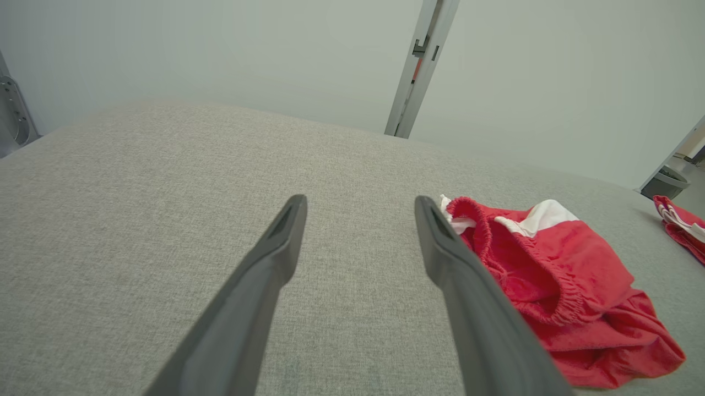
Prompt: whether the spot at (146, 325) is farther from the viewer than the point at (551, 280)
Response: no

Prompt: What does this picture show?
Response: Two dark gripper fingers reach over a grey fabric-covered surface with a crumpled red and white piece of clothing on the right and more red and white cloth at the far right edge.

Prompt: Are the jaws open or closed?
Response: They are open.

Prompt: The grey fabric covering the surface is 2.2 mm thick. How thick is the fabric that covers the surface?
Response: The fabric is 2.2 mm thick.

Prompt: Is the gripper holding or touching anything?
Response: No, there is nothing held between its fingers.

